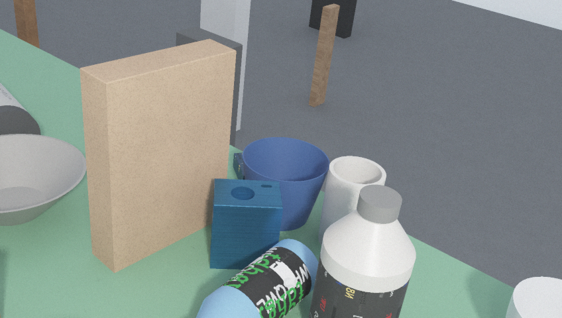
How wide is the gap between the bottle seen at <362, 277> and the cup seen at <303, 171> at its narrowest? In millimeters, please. 102
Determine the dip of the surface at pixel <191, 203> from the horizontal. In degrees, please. 90
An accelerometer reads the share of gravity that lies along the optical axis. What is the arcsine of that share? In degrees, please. 30
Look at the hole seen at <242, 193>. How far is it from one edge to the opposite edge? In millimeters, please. 22
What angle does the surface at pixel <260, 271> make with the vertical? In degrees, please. 84
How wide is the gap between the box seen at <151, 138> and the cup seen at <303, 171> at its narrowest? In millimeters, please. 16
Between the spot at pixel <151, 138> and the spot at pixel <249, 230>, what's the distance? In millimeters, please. 119
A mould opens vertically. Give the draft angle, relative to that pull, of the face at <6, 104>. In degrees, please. 77
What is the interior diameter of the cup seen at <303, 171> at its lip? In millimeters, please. 87
